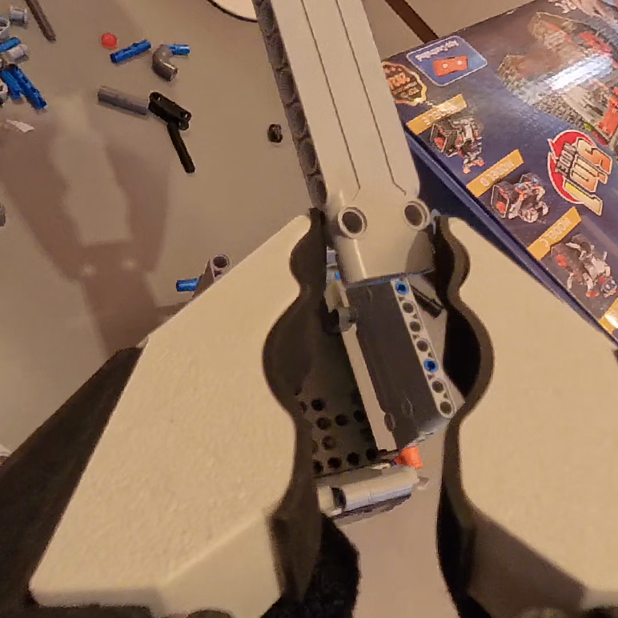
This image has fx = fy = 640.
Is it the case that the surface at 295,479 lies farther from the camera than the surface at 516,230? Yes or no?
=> no
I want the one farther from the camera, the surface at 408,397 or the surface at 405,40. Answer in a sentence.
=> From the camera's viewpoint, the farther of the surface at 408,397 and the surface at 405,40 is the surface at 405,40.
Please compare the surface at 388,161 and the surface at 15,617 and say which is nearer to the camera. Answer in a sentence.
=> Between the surface at 388,161 and the surface at 15,617, the lens is nearest to the surface at 15,617.
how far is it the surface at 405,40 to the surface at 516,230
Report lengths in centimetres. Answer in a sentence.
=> The straight-line distance between the surface at 405,40 and the surface at 516,230 is 21.8 centimeters.
